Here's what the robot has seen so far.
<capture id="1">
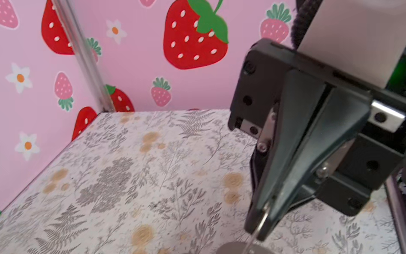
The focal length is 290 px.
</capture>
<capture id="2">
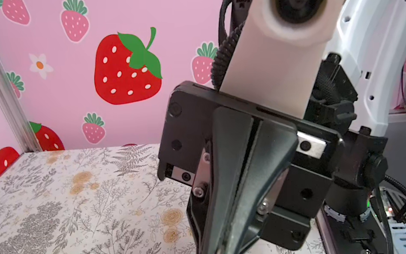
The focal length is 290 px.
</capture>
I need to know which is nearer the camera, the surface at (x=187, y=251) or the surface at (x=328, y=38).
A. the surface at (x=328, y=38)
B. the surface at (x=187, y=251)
A
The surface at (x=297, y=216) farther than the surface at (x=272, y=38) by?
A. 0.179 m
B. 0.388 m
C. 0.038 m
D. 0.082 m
C
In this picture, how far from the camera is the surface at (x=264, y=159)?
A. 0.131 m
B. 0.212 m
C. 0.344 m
A
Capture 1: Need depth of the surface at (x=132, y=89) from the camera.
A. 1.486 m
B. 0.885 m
B
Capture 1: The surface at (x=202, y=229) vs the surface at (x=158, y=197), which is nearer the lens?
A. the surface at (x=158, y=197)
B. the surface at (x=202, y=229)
B
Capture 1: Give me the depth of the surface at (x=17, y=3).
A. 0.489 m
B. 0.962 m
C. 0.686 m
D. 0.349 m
C
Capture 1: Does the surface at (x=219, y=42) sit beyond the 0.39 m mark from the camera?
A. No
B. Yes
B
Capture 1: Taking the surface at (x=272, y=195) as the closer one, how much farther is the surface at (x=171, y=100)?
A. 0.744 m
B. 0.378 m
A
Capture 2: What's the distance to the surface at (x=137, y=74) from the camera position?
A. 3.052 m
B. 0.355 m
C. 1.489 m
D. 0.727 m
D
